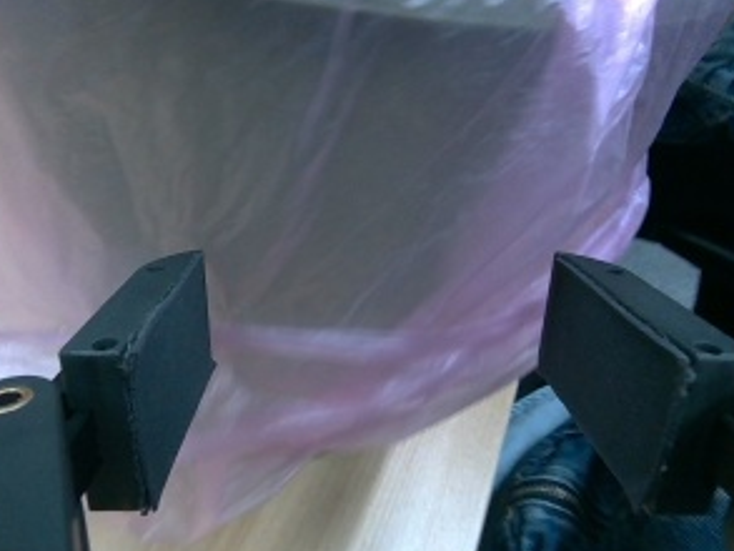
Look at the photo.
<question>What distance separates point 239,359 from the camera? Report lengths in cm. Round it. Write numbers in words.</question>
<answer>Eighteen centimetres</answer>
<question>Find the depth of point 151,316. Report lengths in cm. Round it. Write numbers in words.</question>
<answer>Eight centimetres</answer>
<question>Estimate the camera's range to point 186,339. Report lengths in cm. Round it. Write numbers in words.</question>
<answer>Ten centimetres</answer>
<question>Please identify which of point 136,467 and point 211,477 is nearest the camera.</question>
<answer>Point 136,467</answer>
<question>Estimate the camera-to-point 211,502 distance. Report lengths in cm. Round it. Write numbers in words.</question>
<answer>Twenty centimetres</answer>
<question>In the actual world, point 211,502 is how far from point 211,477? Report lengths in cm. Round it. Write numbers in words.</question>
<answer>One centimetre</answer>
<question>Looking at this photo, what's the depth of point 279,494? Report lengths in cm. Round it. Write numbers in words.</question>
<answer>Twenty-two centimetres</answer>
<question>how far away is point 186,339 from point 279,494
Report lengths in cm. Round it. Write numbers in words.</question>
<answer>Fourteen centimetres</answer>
